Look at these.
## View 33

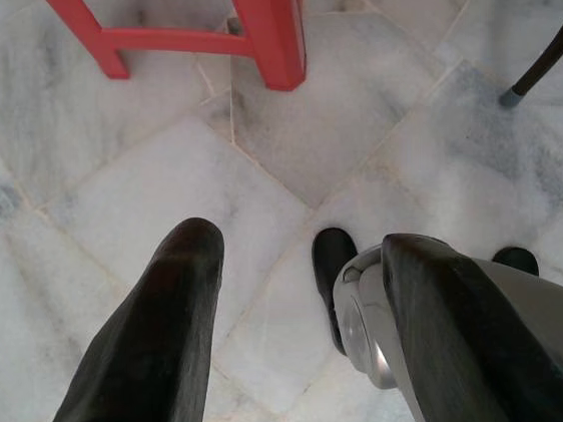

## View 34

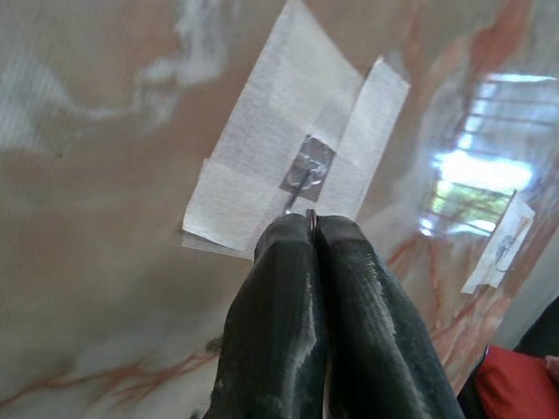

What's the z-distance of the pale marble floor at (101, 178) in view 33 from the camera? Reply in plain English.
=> The estimated depth of the pale marble floor at (101, 178) in view 33 from the camera is 667 mm.
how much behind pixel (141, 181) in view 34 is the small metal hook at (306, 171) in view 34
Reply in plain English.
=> The depth of the small metal hook at (306, 171) in view 34 exceeds that of pixel (141, 181) in view 34 by 38 mm.
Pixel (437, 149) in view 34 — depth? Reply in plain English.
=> As far as I can tell, pixel (437, 149) in view 34 is 202 mm from the camera.
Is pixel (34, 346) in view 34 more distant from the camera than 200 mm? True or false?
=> false
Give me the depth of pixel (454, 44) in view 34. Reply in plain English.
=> The estimated depth of pixel (454, 44) in view 34 from the camera is 170 mm.
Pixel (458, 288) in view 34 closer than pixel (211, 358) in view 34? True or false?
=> false
